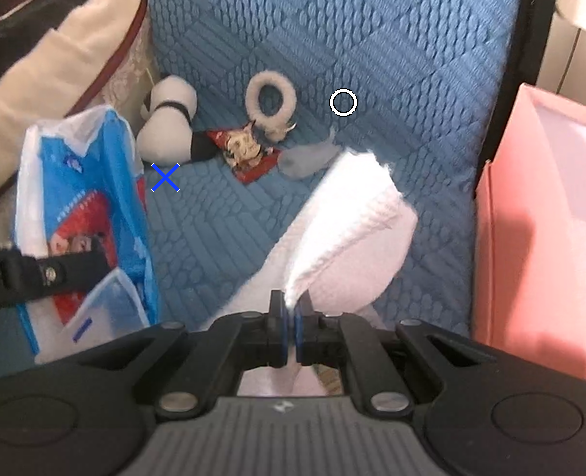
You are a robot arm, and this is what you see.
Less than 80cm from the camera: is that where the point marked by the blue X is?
Yes.
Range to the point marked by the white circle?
33.2cm.
